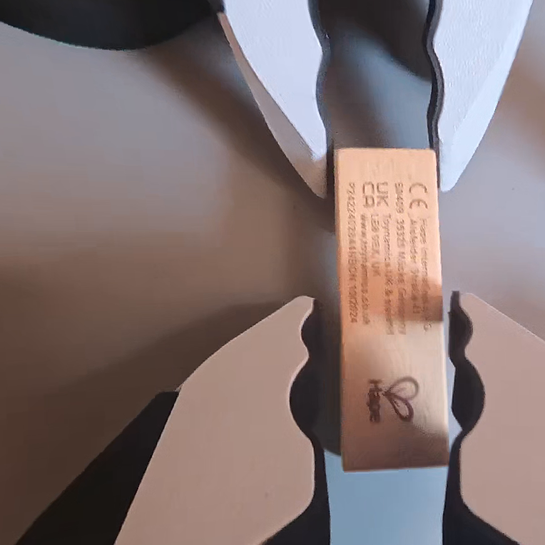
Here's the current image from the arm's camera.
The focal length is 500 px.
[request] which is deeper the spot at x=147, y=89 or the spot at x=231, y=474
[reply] the spot at x=147, y=89
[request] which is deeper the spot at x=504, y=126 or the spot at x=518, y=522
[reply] the spot at x=504, y=126
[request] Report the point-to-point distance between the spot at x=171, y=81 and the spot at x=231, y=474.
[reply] 5.9 inches
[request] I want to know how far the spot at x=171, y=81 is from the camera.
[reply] 7.6 inches
